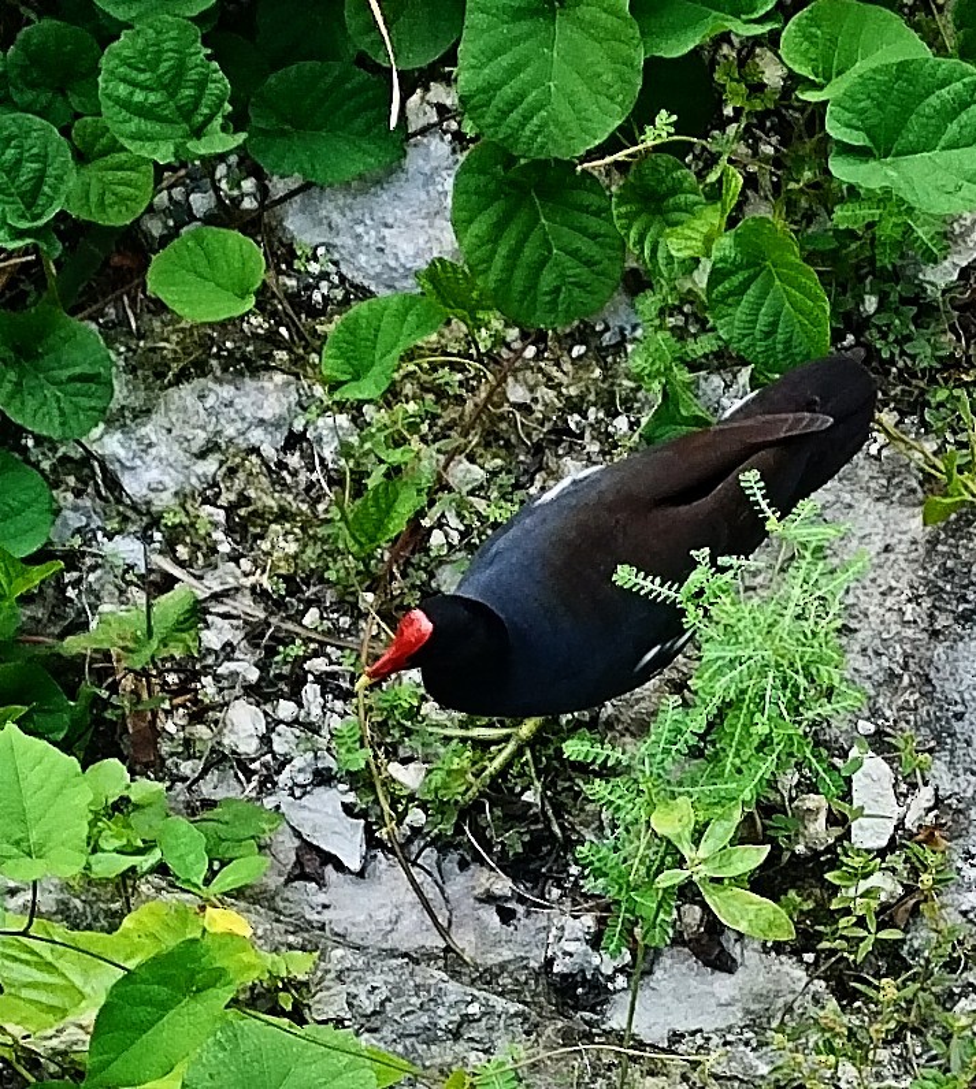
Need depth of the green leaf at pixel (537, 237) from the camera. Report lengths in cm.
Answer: It's roughly 107.6 centimeters from the lens.
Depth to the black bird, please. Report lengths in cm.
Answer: Close to 101.1 centimeters.
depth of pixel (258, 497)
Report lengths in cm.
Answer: Roughly 115.7 centimeters.
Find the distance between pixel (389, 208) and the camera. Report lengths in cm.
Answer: The camera is 116.1 centimeters from pixel (389, 208).
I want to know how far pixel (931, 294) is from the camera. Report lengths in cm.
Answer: Depth: 114.1 centimeters.
